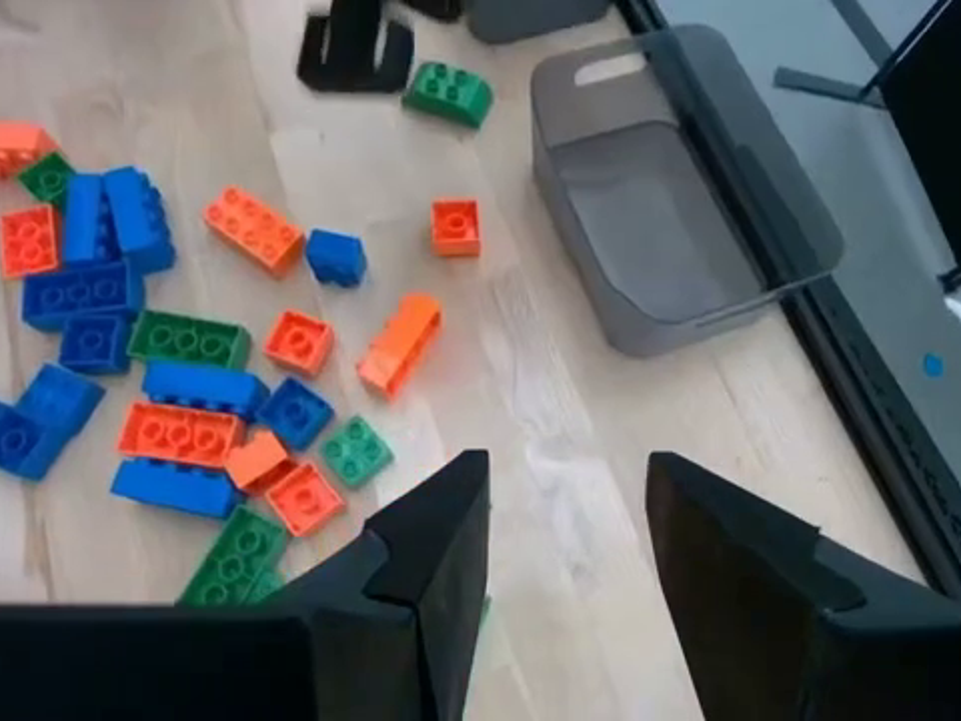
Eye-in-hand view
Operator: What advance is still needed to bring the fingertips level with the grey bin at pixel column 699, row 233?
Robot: 38.1 cm.
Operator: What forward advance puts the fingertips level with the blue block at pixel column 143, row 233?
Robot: 31.7 cm.
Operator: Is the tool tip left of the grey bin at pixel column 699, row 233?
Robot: Yes.
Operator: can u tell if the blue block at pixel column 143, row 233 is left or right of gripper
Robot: Left.
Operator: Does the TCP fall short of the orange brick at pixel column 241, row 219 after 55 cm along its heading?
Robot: No.
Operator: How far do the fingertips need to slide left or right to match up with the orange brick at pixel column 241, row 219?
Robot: Left by 19.3 cm.
